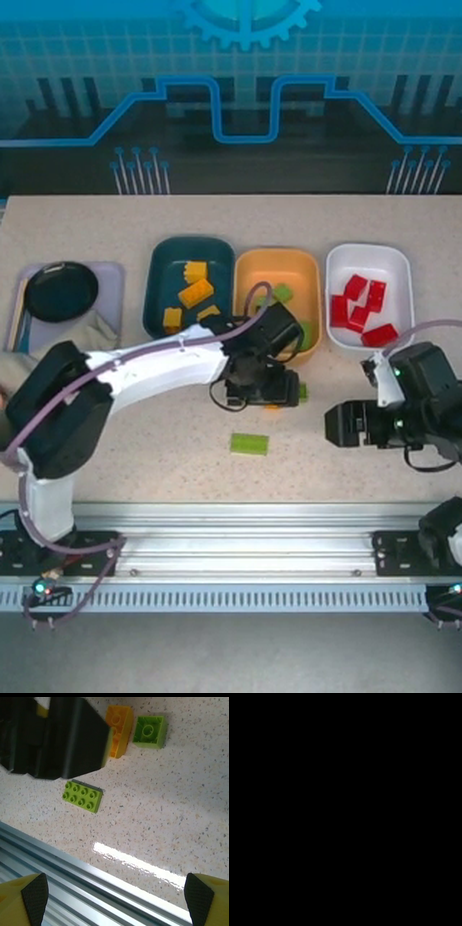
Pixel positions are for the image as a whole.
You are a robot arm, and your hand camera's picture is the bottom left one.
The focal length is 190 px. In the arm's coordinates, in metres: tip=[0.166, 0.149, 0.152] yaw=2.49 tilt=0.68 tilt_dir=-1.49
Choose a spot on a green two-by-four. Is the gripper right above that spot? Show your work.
Green two-by-four: at (82, 796)
Spot straight below the gripper: (173, 844)
Gap right in the picture: about -0.126 m
Gap up in the picture: about 0.065 m
Picture right, in the arm's axes = (cos(yaw), sin(yaw)) = (cos(2.49), sin(2.49)) = (-0.795, 0.606)
Picture up, in the arm's axes = (-sin(yaw), cos(yaw)) = (-0.606, -0.795)
Move = gap right * picture right + gap up * picture up = -0.126 * (-0.795, 0.606) + 0.065 * (-0.606, -0.795) = (0.061, -0.128) m
Goal = tip + move = (0.166, 0.149) + (0.061, -0.128) = (0.227, 0.021) m
Distance to move = sqrt(0.061^2 + (-0.128)^2) = 0.142 m
Lined up (within 0.02 m)? 0.142 >= 0.02, so no
